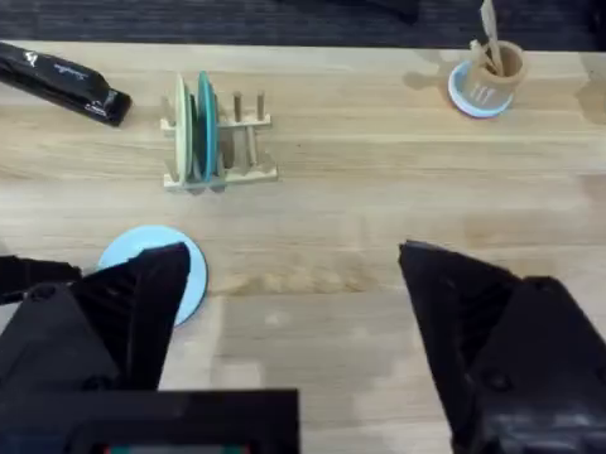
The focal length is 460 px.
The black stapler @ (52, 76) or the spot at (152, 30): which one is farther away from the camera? The spot at (152, 30).
